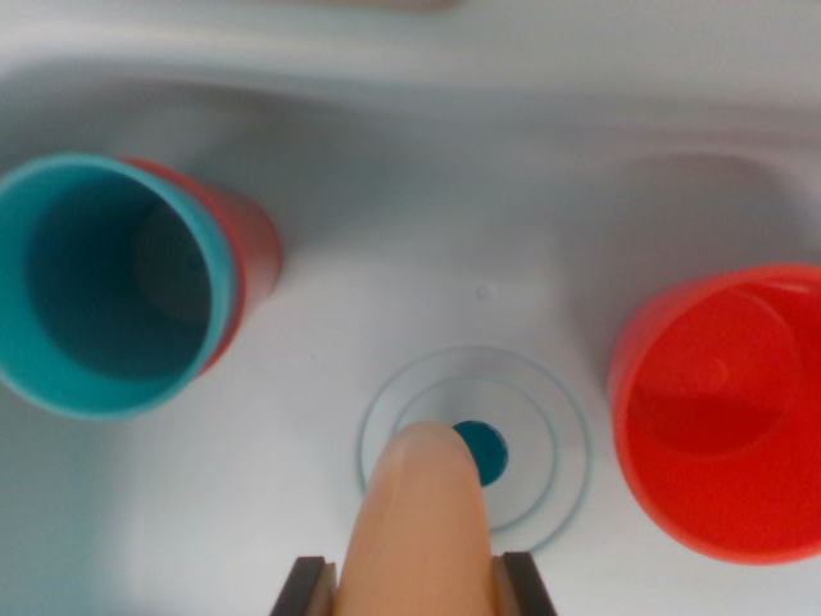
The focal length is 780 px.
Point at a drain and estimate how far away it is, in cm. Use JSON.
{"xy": [477, 436], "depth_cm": 19.8}
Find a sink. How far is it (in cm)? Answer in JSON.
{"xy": [423, 167], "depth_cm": 18.4}
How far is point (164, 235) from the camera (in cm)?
17.9
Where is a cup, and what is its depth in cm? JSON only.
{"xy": [109, 285], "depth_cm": 16.6}
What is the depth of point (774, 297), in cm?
17.7
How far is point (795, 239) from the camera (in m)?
0.185
